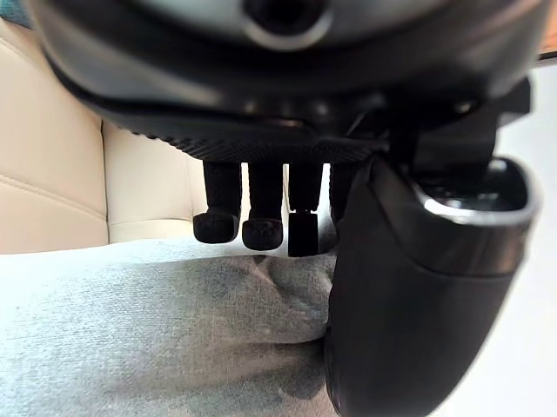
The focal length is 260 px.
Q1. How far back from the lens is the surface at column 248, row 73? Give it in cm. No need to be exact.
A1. Its depth is about 5 cm.

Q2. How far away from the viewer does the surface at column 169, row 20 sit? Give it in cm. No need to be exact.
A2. Estimated at 4 cm.

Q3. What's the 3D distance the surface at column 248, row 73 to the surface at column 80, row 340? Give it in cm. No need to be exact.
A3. approx 9 cm

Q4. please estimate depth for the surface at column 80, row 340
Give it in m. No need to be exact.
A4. Looks like 0.08 m.

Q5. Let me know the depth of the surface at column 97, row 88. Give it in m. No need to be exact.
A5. It's about 0.05 m away.

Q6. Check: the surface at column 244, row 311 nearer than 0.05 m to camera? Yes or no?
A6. no

